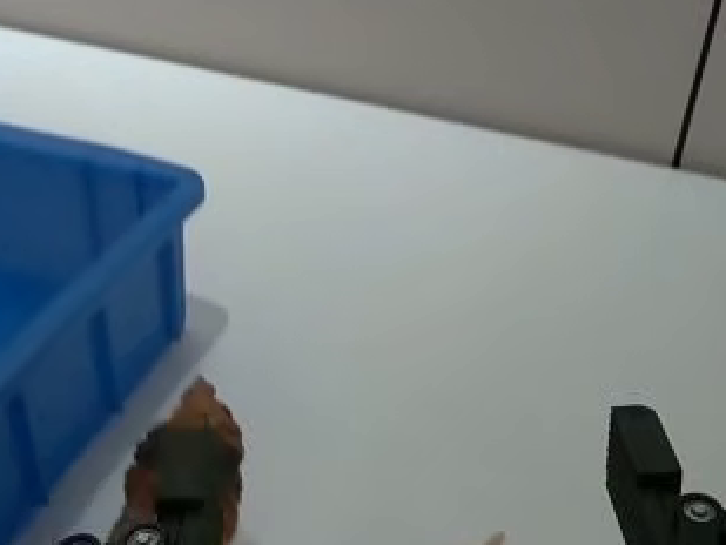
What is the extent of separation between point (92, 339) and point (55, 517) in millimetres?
61

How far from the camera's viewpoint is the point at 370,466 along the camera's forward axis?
34.9cm

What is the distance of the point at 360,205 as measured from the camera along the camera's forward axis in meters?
0.497

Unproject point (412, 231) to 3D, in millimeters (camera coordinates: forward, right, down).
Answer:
(479, 26, -22)

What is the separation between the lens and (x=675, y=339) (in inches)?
16.38

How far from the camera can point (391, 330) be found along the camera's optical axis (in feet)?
1.358

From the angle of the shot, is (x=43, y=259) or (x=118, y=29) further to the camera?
(x=118, y=29)

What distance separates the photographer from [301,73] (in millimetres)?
610

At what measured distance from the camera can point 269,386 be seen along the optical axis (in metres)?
0.381

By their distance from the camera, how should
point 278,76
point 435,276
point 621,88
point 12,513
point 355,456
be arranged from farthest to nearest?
1. point 278,76
2. point 621,88
3. point 435,276
4. point 355,456
5. point 12,513

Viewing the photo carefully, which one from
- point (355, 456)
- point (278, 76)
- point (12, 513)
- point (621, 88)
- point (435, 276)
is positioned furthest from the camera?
point (278, 76)

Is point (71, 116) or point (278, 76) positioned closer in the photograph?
point (71, 116)

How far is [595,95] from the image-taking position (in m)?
0.549

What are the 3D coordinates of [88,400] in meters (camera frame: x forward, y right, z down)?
(0.335, -0.097, 0.045)

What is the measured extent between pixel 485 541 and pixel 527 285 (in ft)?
0.505

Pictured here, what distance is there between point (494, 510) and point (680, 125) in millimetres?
304

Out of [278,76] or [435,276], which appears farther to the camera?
[278,76]

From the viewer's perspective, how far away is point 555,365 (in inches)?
15.71

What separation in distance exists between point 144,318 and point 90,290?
0.190ft

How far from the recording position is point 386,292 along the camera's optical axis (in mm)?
435

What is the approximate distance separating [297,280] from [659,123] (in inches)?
9.87

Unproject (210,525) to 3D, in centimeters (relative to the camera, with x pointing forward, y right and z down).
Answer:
(15.5, -2.5, 4.1)

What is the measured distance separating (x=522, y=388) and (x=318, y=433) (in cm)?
8.8
